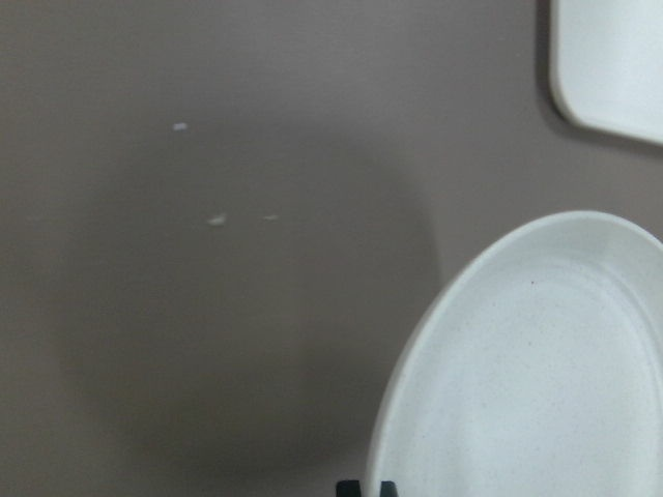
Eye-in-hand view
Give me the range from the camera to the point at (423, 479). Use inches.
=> 6.8 inches
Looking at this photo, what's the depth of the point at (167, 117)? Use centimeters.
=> 23.2 centimeters
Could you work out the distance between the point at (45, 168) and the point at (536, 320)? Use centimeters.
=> 21.8 centimeters
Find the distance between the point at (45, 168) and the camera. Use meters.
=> 0.209 meters
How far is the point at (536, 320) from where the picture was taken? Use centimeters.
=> 19.6 centimeters
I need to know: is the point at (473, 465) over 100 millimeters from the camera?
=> yep
